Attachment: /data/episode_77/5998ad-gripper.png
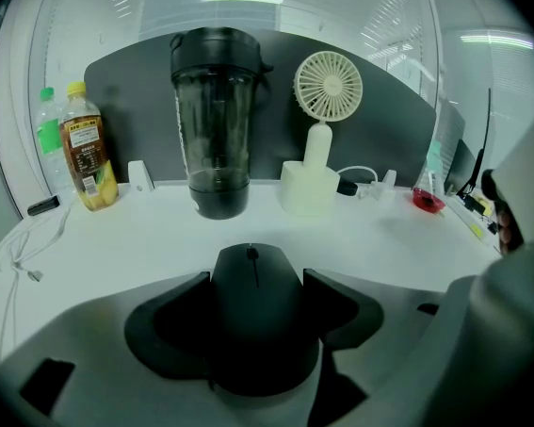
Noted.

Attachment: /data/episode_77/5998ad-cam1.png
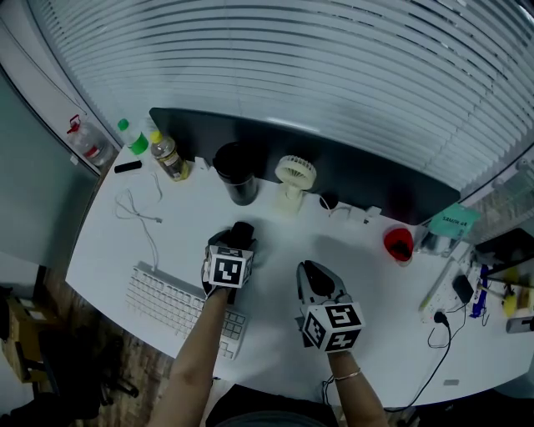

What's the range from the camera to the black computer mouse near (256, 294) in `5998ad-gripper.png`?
The distance from the camera to the black computer mouse near (256, 294) in `5998ad-gripper.png` is 9.7 cm.
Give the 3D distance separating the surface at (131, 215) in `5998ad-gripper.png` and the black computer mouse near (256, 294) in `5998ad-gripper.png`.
The surface at (131, 215) in `5998ad-gripper.png` and the black computer mouse near (256, 294) in `5998ad-gripper.png` sit about 19.9 cm from each other.
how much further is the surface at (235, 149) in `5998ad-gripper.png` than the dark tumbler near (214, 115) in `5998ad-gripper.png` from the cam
Seen from the camera, the surface at (235, 149) in `5998ad-gripper.png` lies further off than the dark tumbler near (214, 115) in `5998ad-gripper.png` by about 2.8 cm.
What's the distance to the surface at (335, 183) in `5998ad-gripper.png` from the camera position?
The picture puts the surface at (335, 183) in `5998ad-gripper.png` at a depth of 18.2 cm.
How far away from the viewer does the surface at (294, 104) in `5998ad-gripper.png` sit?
The surface at (294, 104) in `5998ad-gripper.png` is at a depth of 17.7 cm.
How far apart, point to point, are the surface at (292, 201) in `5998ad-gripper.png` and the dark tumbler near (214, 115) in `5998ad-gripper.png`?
The surface at (292, 201) in `5998ad-gripper.png` and the dark tumbler near (214, 115) in `5998ad-gripper.png` sit about 13.6 cm from each other.
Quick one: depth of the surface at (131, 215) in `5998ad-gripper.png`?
The camera sees the surface at (131, 215) in `5998ad-gripper.png` at a depth of 15.2 cm.
